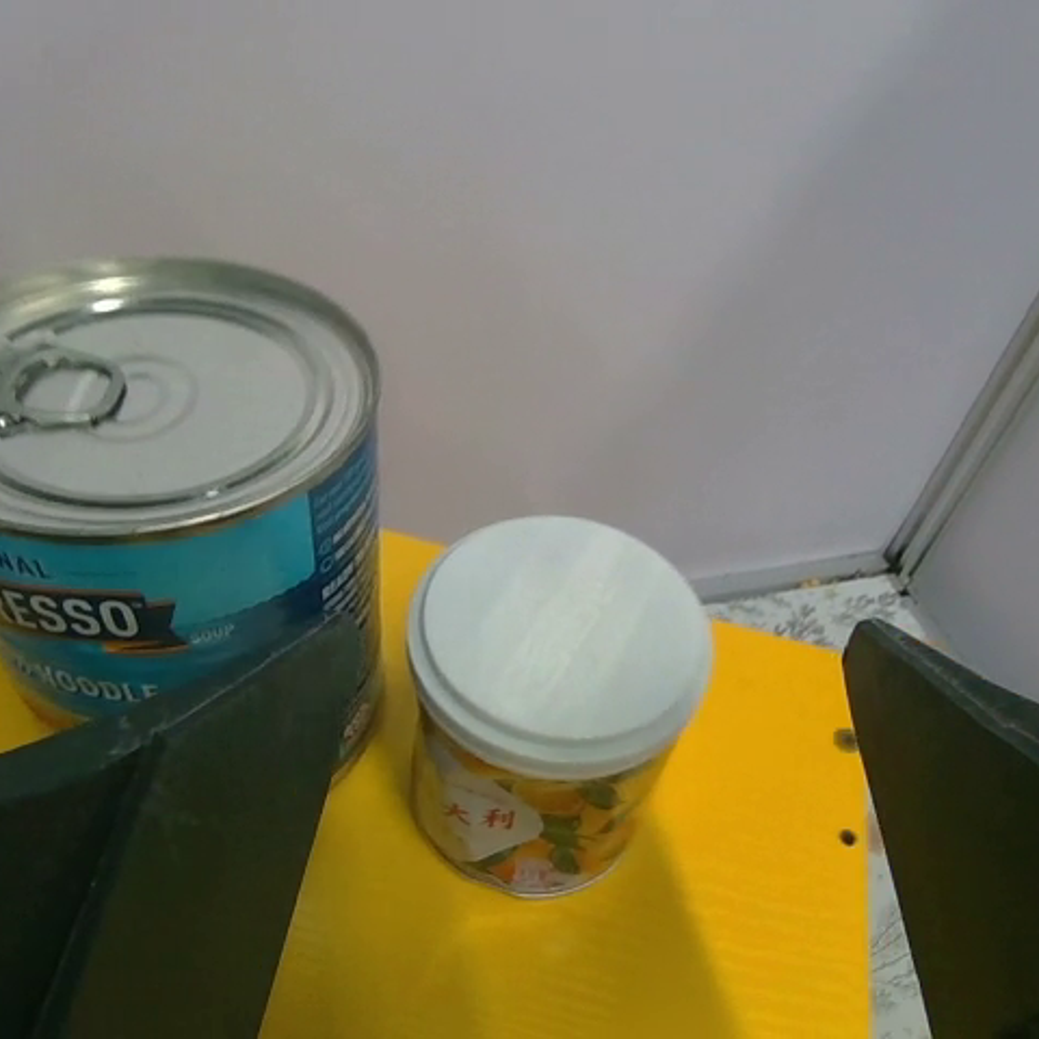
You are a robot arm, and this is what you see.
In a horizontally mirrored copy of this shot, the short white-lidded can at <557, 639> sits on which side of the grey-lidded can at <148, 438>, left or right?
left
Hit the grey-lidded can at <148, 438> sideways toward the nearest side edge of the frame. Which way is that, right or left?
left
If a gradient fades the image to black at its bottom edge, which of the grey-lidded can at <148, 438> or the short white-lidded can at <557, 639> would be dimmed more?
the short white-lidded can
